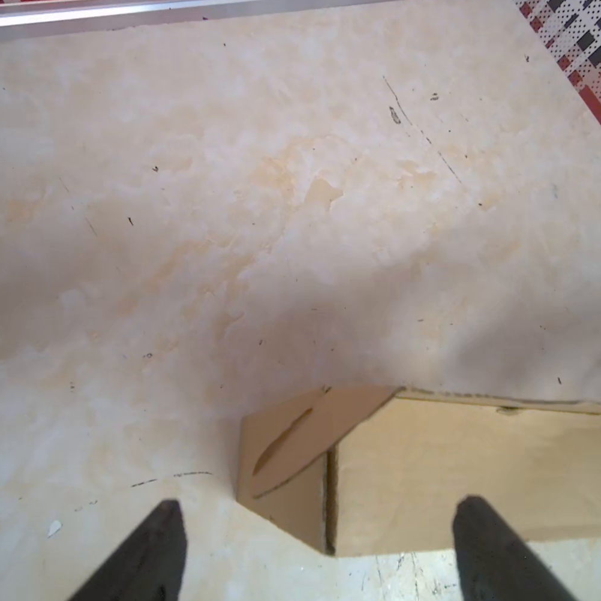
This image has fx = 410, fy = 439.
Relative to my fingertips, how far to the side is the flat-lying paper box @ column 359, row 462?
0.6 in to the right.
Give the along-axis distance from the fingertip plane to the flat-lying paper box.
Options: 0.8 in | 1.6 in
1.6 in
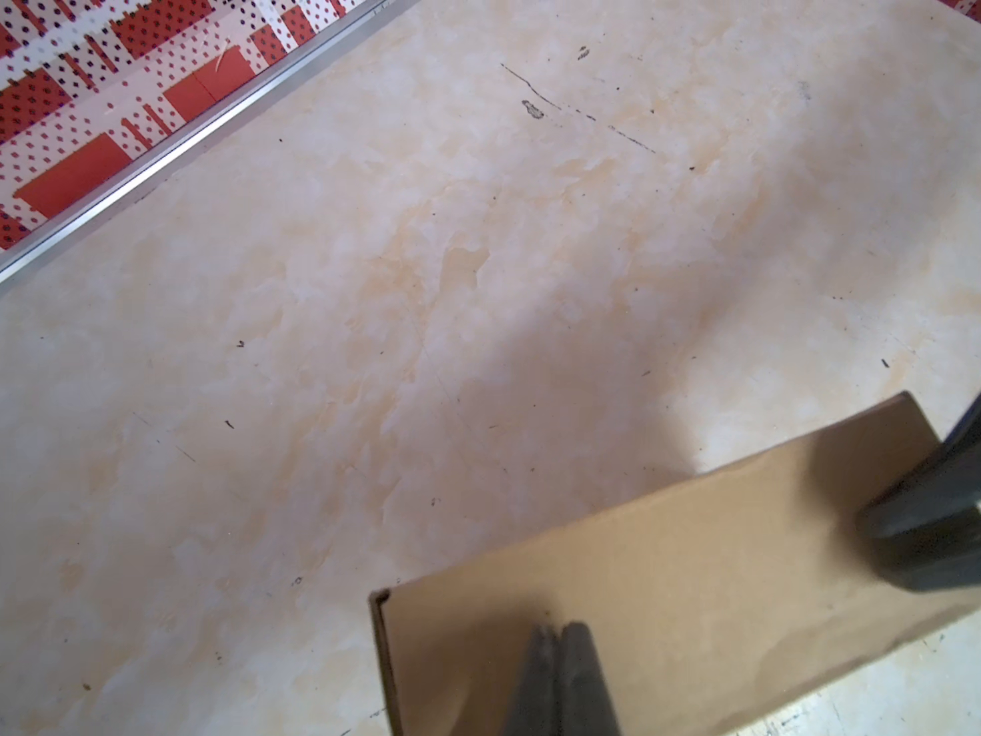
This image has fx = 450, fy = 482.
Relative to my fingertips, how far to the side is the box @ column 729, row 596?
Options: 1.6 in to the left | 1.6 in to the right
1.6 in to the right
Give the along-axis distance from the fingertip plane to the box.
0.4 in.
